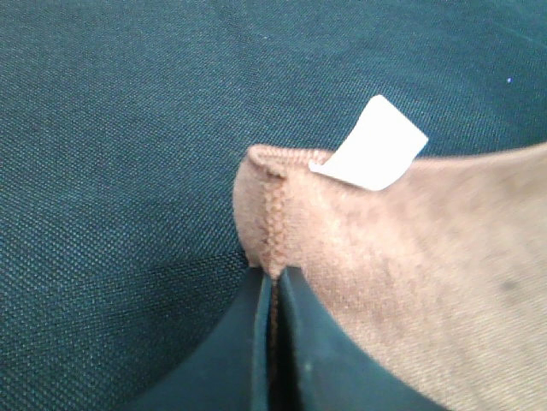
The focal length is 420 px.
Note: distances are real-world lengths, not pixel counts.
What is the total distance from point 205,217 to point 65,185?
2.55 inches

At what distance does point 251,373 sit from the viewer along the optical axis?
69 mm

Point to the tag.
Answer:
[373,144]

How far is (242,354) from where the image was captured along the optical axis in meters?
0.075

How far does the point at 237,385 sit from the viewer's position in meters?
0.065

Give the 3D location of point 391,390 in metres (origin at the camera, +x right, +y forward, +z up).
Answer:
(0.018, 0.064, -0.031)

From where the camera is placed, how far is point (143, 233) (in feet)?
0.596

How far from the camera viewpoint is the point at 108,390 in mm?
145

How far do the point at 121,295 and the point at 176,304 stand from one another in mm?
22

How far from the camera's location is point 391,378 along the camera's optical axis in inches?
2.71

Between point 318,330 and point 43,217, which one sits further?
point 43,217

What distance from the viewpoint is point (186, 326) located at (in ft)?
0.526

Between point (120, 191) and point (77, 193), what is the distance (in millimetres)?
18

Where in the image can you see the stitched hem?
[273,226]

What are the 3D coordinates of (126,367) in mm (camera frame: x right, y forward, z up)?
(-51, 150, -64)

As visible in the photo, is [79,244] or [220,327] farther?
[79,244]

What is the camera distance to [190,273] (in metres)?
0.173

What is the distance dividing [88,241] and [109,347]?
0.152 feet
